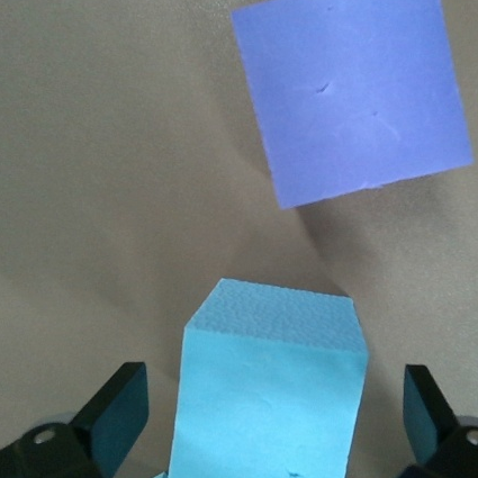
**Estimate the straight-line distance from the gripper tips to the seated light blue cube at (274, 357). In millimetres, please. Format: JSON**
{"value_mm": 30}

